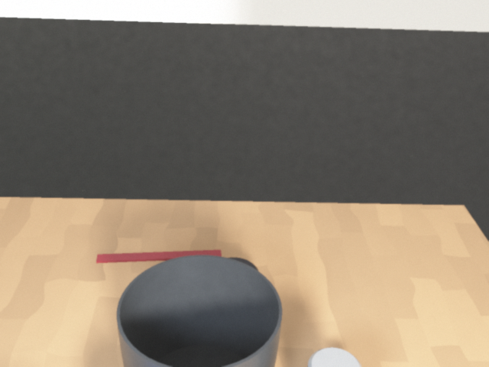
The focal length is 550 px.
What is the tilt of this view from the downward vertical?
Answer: around 59°
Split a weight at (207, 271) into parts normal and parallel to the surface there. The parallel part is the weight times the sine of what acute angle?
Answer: around 89°
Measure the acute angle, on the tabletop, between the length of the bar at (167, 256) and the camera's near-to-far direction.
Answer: around 82°
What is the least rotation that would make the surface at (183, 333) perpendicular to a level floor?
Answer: around 7°
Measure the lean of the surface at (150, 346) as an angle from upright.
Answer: around 7°
